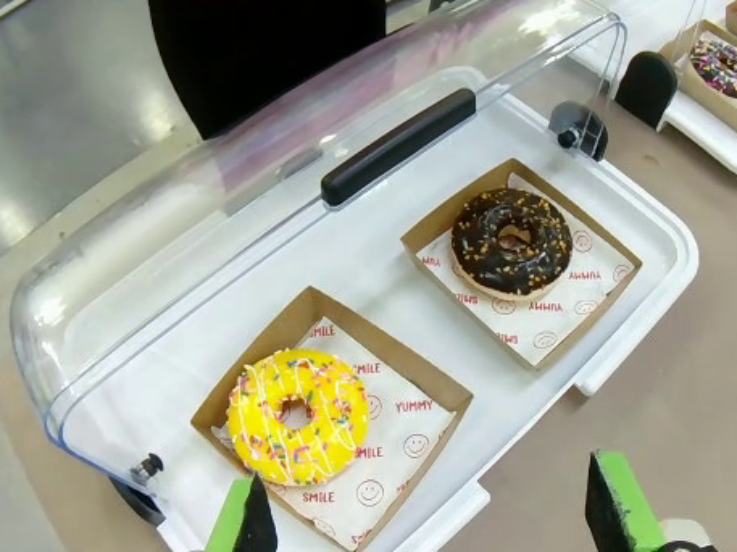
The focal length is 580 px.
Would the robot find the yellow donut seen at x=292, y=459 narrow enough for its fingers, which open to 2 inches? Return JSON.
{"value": false}

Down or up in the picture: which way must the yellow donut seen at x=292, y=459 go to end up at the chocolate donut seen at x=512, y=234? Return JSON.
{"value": "up"}

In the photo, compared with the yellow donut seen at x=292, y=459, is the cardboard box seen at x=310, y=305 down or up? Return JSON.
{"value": "up"}

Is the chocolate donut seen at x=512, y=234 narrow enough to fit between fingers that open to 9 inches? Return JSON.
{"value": true}

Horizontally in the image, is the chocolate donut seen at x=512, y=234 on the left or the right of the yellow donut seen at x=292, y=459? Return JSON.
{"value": "right"}

